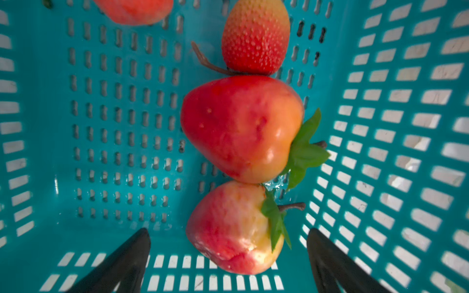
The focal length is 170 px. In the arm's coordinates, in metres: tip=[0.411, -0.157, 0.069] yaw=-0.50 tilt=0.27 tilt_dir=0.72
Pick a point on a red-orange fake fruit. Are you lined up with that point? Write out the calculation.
Red-orange fake fruit: pixel (256, 33)
Spot straight below the gripper: (228, 238)
Offset right in the image ~ 0.016 m
Offset up in the image ~ 0.104 m
Image right, in the arm's axes = (cos(yaw), sin(yaw)) = (cos(-0.50), sin(-0.50)) = (0.878, -0.479)
Image up, in the arm's axes = (-sin(yaw), cos(yaw)) = (0.479, 0.878)
Move = offset right * image right + offset up * image up = 0.016 * (0.878, -0.479) + 0.104 * (0.479, 0.878) = (0.064, 0.084) m
Goal = tip + move = (0.411, -0.157) + (0.064, 0.084) = (0.475, -0.073) m
Length of the move = sqrt(0.064**2 + 0.084**2) = 0.106 m
Lined up (within 0.02 m)? 0.106 >= 0.02, so no
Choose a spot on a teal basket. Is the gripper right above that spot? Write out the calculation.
Teal basket: pixel (105, 171)
Spot straight below the gripper: (228, 238)
Offset right in the image ~ -0.089 m
Offset up in the image ~ 0.025 m
Image right, in the arm's axes = (cos(yaw), sin(yaw)) = (cos(-0.50), sin(-0.50)) = (0.878, -0.479)
Image up, in the arm's axes = (-sin(yaw), cos(yaw)) = (0.479, 0.878)
Move = offset right * image right + offset up * image up = -0.089 * (0.878, -0.479) + 0.025 * (0.479, 0.878) = (-0.066, 0.065) m
Goal = tip + move = (0.411, -0.157) + (-0.066, 0.065) = (0.345, -0.092) m
Length of the move = sqrt((-0.066)**2 + 0.065**2) = 0.093 m
Lined up (within 0.02 m)? 0.093 >= 0.02, so no
